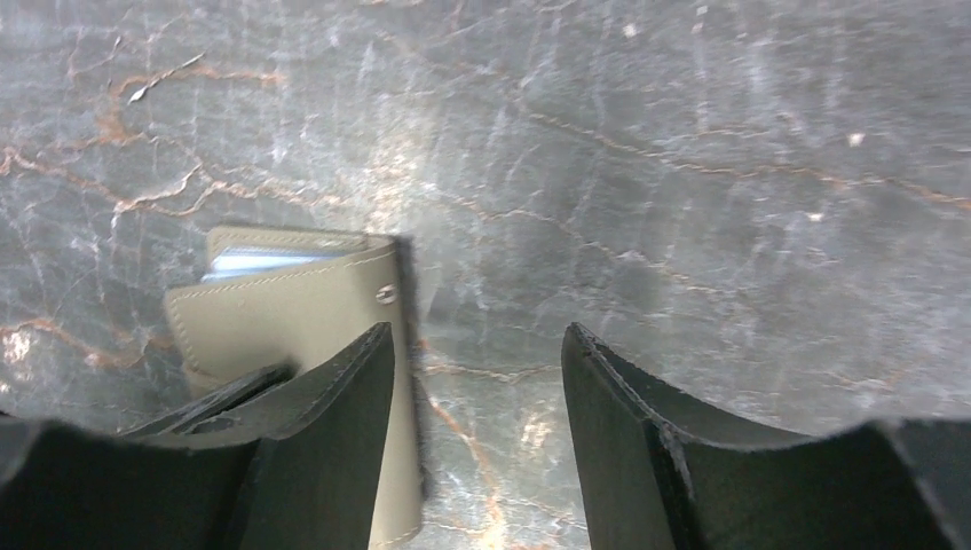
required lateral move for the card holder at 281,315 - left
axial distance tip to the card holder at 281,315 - 1.7 cm
